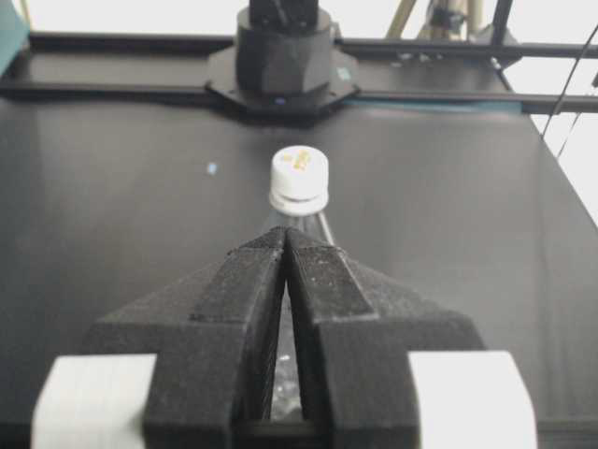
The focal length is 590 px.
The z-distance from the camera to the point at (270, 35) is 24 in.
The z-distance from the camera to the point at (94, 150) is 25 in.
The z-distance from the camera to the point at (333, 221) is 21 in.
